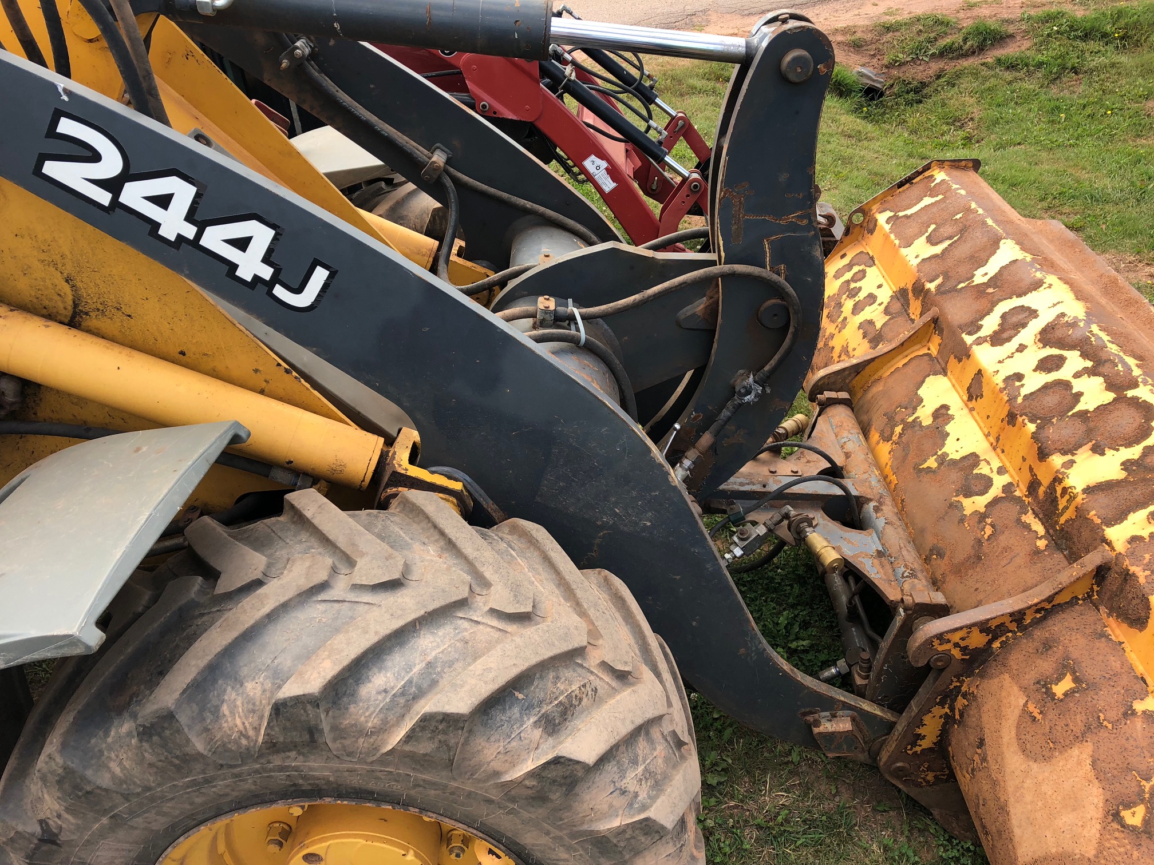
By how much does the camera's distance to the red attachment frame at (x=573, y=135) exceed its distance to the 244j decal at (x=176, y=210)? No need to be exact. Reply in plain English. The difference in camera distance, the red attachment frame at (x=573, y=135) minus the 244j decal at (x=176, y=210), is 168cm.
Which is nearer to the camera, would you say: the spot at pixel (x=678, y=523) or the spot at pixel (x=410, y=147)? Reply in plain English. Weighing the spot at pixel (x=678, y=523) against the spot at pixel (x=410, y=147) for camera distance, the nearer is the spot at pixel (x=678, y=523).
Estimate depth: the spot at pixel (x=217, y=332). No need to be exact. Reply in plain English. From where the picture was taken, the spot at pixel (x=217, y=332) is about 142cm away.
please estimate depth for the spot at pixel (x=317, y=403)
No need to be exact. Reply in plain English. The camera depth at the spot at pixel (x=317, y=403) is 146cm.
